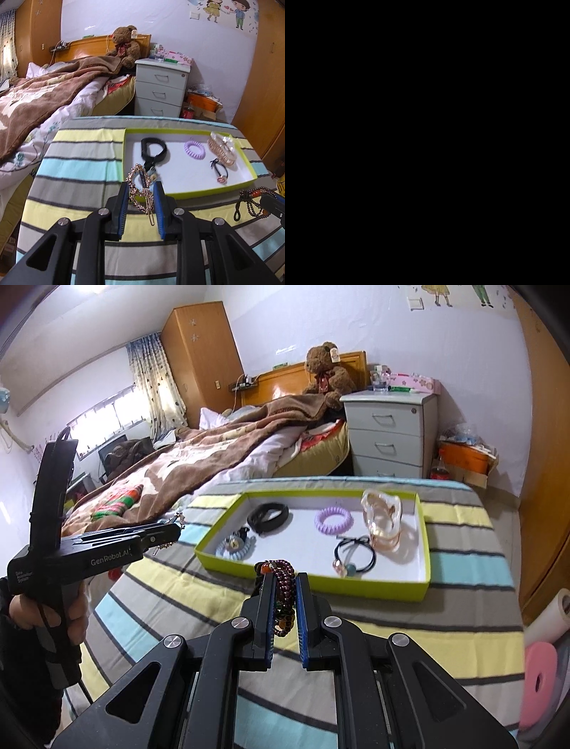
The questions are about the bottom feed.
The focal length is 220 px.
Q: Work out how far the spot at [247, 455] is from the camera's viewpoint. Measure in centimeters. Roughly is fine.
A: 80cm
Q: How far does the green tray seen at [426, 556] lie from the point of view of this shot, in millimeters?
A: 181mm
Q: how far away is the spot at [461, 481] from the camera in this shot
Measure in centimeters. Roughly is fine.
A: 82cm
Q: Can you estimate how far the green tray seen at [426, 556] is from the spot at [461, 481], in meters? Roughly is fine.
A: 1.02m
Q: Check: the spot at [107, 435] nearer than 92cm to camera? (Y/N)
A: N
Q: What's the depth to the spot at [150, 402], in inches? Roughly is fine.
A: 79in
